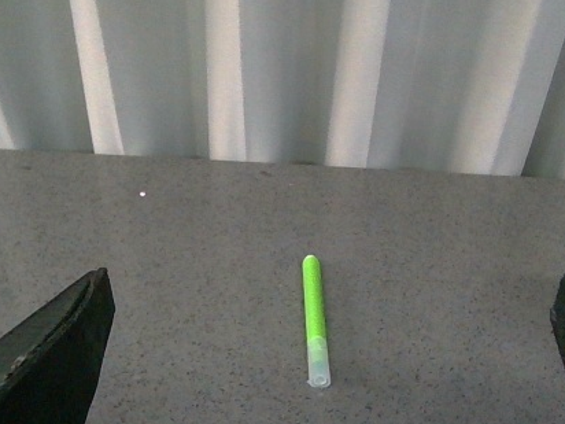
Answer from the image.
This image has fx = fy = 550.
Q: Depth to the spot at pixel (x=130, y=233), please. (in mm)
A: The spot at pixel (x=130, y=233) sits about 546 mm away.
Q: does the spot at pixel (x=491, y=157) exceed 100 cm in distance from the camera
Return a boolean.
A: False
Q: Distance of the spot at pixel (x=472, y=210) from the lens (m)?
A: Close to 0.610 m.
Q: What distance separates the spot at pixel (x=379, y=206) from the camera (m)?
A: Estimated at 0.609 m.
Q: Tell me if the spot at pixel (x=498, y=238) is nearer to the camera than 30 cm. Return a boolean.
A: False
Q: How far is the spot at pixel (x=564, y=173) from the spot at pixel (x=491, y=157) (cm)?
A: Estimated: 12.0 cm.
